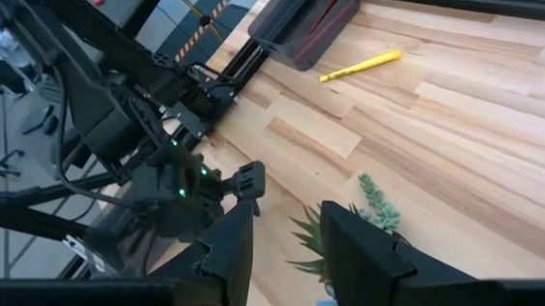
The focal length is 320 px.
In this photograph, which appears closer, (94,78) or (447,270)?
(447,270)

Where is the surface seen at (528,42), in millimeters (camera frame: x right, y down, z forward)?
(335, -146, 427)

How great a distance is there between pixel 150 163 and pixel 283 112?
30.7 cm

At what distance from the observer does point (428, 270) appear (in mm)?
62

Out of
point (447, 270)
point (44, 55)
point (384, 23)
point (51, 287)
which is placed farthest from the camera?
point (384, 23)

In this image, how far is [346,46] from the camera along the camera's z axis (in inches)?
23.20

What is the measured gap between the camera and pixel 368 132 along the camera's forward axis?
0.486m

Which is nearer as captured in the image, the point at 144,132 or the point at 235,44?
the point at 144,132

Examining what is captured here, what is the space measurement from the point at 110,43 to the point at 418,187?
0.501 meters

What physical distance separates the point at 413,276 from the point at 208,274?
0.039 meters

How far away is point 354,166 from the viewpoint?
0.472 m

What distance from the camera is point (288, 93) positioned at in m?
0.611

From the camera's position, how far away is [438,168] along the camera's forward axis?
410mm

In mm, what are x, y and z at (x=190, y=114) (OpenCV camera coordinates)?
(-185, -86, 702)

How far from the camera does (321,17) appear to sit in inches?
25.58

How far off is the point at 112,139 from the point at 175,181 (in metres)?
0.087

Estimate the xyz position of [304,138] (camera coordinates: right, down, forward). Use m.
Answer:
(0.055, -0.024, 0.542)

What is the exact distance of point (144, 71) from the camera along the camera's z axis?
54.2 centimetres

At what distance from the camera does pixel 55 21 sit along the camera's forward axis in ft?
1.145

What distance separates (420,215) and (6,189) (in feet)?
13.771

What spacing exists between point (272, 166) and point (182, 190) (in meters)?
0.231

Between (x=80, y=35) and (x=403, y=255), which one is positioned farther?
(x=80, y=35)

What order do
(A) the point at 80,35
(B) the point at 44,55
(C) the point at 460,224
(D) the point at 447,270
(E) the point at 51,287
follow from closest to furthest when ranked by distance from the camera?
1. (E) the point at 51,287
2. (D) the point at 447,270
3. (B) the point at 44,55
4. (C) the point at 460,224
5. (A) the point at 80,35
